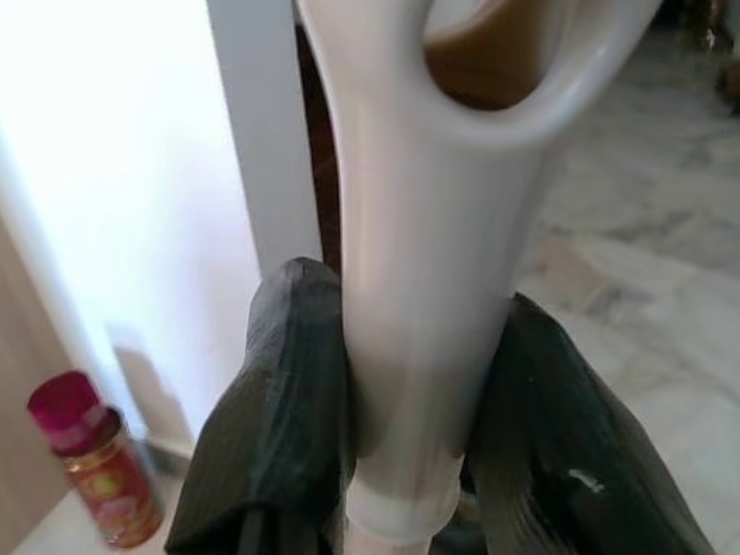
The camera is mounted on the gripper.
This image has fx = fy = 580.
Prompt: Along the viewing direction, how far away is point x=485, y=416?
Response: 7.9 cm

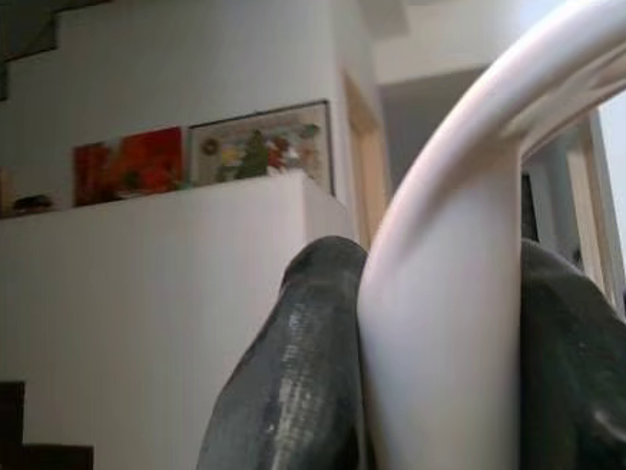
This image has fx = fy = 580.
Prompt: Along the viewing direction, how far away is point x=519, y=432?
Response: 6.7 cm

